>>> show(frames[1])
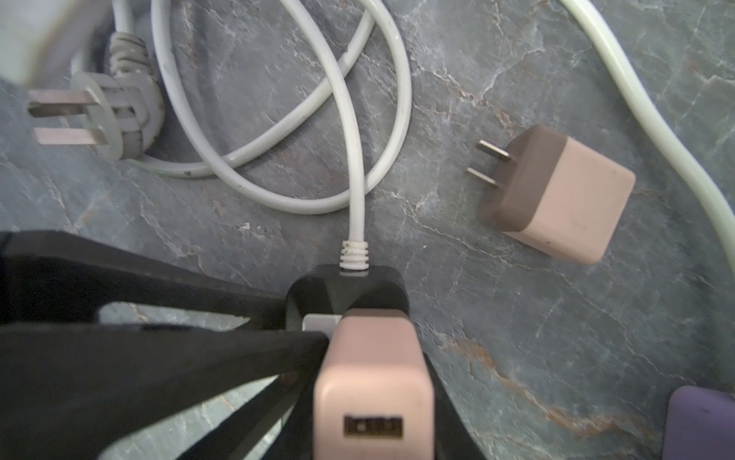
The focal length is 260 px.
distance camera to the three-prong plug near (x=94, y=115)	0.114 meters
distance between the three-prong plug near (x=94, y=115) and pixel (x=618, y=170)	0.222 meters
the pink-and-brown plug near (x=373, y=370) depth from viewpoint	0.056 meters
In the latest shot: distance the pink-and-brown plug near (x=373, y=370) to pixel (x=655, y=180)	0.164 meters
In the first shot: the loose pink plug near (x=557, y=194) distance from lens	0.103 meters
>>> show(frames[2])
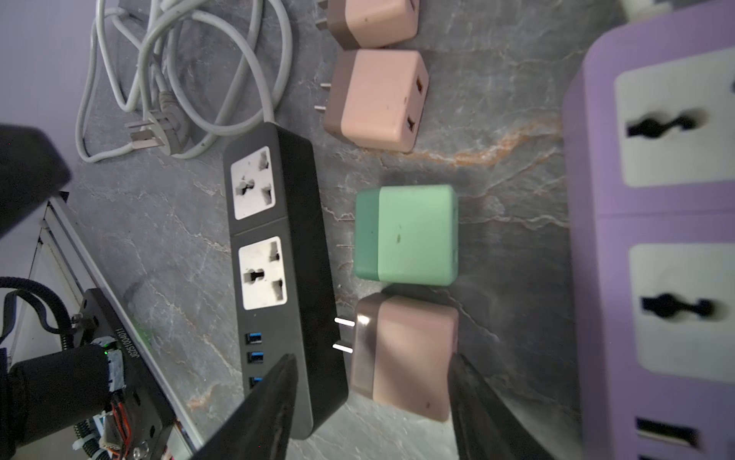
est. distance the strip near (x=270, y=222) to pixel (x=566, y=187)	0.143 meters
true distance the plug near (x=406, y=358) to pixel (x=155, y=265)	0.272 meters
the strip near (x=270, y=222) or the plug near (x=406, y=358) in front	the plug
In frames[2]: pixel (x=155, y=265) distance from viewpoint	0.255 meters
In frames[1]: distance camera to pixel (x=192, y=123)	0.124 meters
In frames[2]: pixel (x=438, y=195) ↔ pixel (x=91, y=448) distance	0.443 meters
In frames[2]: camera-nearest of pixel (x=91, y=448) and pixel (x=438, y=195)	pixel (x=438, y=195)
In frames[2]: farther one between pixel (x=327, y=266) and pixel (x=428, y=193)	pixel (x=327, y=266)
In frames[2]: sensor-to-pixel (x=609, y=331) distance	0.077 meters
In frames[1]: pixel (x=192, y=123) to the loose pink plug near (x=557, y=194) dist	0.165 meters
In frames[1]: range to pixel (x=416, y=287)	0.130 meters
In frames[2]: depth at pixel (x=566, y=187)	0.107 meters
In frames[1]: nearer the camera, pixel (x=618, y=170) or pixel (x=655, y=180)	pixel (x=618, y=170)
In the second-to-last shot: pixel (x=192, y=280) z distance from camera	0.088 meters
